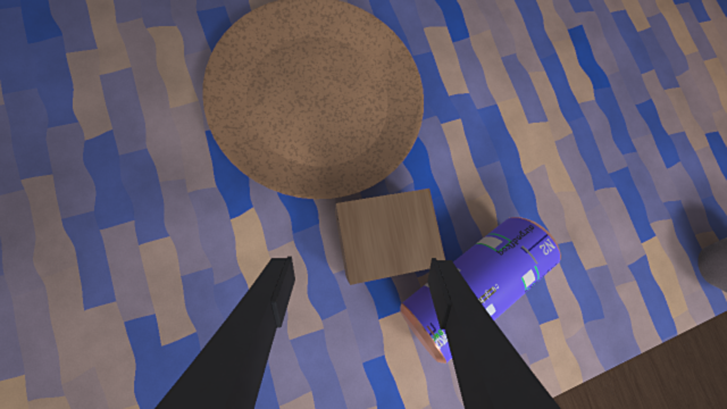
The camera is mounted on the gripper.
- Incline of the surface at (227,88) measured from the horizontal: 21 deg
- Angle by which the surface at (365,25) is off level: 22 deg
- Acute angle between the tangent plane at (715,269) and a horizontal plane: 62 deg
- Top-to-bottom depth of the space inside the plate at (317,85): 12 mm
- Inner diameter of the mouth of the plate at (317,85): 197 mm
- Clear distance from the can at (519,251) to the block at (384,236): 10 mm
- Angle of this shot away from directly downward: 11 deg
